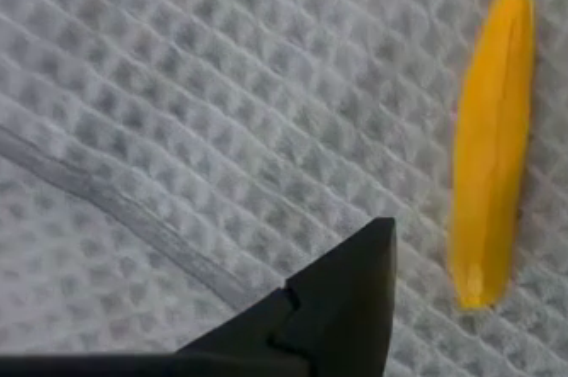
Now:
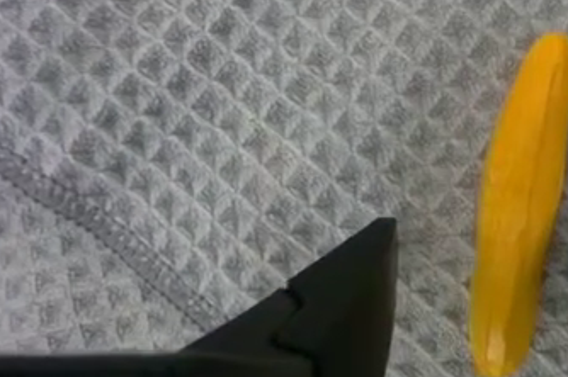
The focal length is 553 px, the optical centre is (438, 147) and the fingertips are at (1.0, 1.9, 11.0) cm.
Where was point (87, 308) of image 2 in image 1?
[103, 279]
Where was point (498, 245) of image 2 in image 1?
[472, 188]
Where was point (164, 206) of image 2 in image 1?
[164, 178]
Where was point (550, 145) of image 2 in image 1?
[513, 93]
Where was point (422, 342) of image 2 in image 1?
[411, 284]
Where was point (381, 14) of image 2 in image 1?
out of view
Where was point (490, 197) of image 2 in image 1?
[462, 145]
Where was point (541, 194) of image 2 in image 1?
[508, 138]
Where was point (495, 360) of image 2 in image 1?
[474, 291]
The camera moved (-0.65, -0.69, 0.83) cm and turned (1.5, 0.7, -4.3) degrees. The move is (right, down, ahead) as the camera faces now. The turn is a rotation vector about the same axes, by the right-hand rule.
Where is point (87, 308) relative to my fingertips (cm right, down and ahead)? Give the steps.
Same point in image 1: (103, 279)
Lens distortion: small
Without the rotation = (103, 279) rotated by (-1.5, -0.7, 4.3) degrees = (82, 269)
Parallax in y = 269 - 308 = -39 px
Pixels from centre = 269 - 147 = 122 px
Depth = (focal length * move down - pixels from centre * move ahead) / parallax = (553 * (-0.69) - 122 * 0.83) / (-39) = (-381.57 - 101.26) / (-39) = -482.83 / (-39) = 12.4 cm
Right of the camera ≈ -8.0 cm
Down from the camera ≈ 3.7 cm
Offset = (right, down, depth) - fingertips = (-8.0, 3.7, 12.4) - (1.0, 1.9, 11.0) = (-9.0, 1.8, 1.4) cm
Between the fingers? no
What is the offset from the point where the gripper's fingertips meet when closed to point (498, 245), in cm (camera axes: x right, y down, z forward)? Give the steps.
Same point in image 1: (472, 188)
Lens distortion: small
Without the rotation = (472, 188) rotated by (-1.5, -0.7, 4.3) degrees = (462, 205)
Parallax in y = 205 - 245 = -40 px
Pixels from centre = 205 - 147 = 58 px
Depth = (focal length * move down - pixels from centre * move ahead) / parallax = (553 * (-0.69) - 58 * 0.83) / (-40) = (-381.57 - 48.14) / (-40) = -429.71 / (-40) = 10.7 cm
Right of the camera = (x - centre x) * depth / focal length = (498 - 438) * 10.7 / 553 = 1.2 cm
Down from the camera = (y - centre y) * depth / focal length = (245 - 147) * 10.7 / 553 = 1.9 cm
Offset = (right, down, depth) - fingertips = (1.2, 1.9, 10.7) - (1.0, 1.9, 11.0) = (0.2, 0.0, -0.3) cm
Between the fingers? yes
